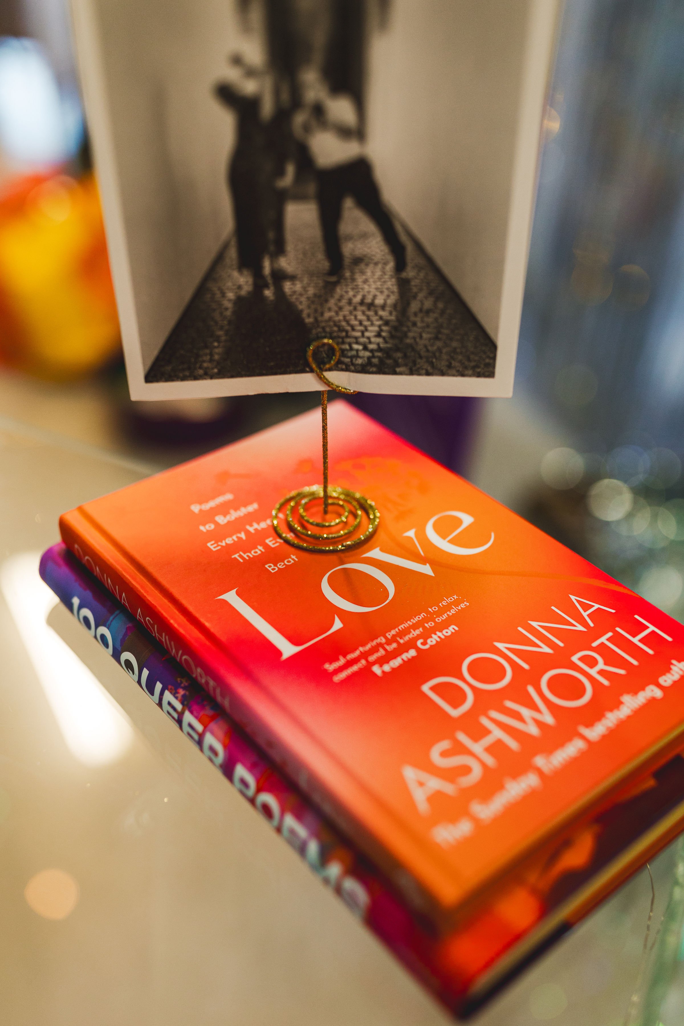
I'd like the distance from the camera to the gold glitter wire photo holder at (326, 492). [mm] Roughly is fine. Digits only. 300
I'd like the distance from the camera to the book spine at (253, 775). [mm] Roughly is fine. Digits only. 248
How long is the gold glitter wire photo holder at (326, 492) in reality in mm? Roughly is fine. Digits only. 65
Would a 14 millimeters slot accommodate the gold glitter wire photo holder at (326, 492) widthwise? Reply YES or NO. NO.
